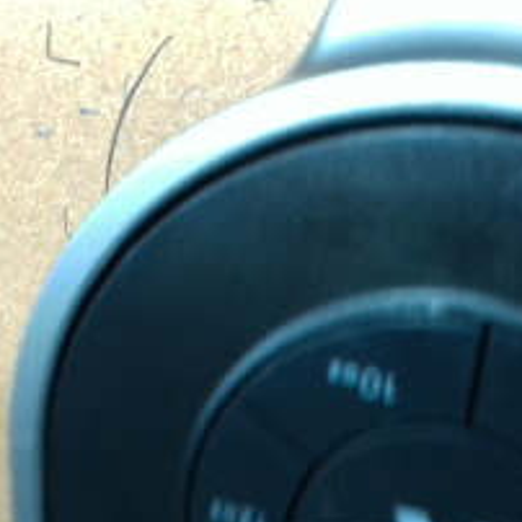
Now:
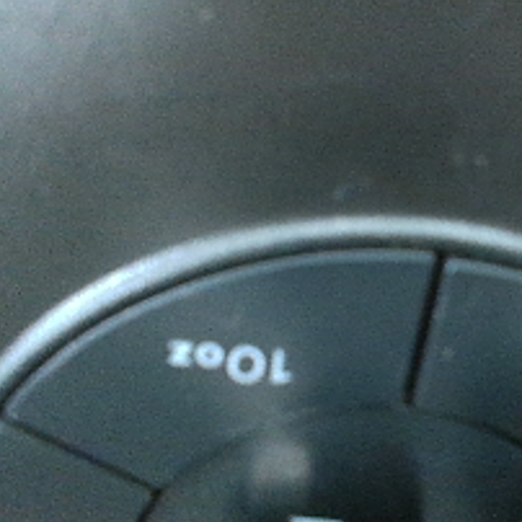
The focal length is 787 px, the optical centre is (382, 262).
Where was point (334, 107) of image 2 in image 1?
[428, 232]
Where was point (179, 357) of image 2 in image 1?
[332, 371]
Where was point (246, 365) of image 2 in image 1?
[369, 382]
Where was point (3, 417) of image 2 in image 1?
[237, 397]
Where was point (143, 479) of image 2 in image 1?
[303, 451]
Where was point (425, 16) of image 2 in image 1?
[478, 187]
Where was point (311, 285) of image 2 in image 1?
[410, 335]
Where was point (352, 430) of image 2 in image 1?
[431, 437]
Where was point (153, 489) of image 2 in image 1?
[309, 465]
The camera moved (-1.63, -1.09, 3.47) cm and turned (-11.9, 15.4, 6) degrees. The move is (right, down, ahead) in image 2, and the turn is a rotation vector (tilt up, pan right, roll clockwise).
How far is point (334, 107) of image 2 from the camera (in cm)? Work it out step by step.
Match in image 1: (428, 232)
Lens distortion: small
Without the rotation = (428, 232) rotated by (11.9, -15.4, -6) degrees = (199, 68)
Shift in x = 199 − 334 = -135 px
Pixels from centre = 199 − 382 = -183 px
Depth = (focal length × move right − pixels from centre × move ahead) / shift = (787 × (-1.63) − (-183) × 3.47) / (-135) = (-1282.81 − (-635.01)) / (-135) = -647.8 / (-135) = 4.8 cm
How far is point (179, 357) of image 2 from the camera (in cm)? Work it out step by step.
Match in image 1: (332, 371)
Lens distortion: small
Without the rotation = (332, 371) rotated by (11.9, -15.4, -6) degrees = (115, 224)
Shift in y = 224 − 357 = -133 px
Pixels from centre = 224 − 262 = -38 px
Depth = (focal length × move down − pixels from centre × move ahead) / shift = (787 × (-1.09) − (-38) × 3.47) / (-133) = (-857.83 − (-131.86)) / (-133) = -725.97 / (-133) = 5.5 cm
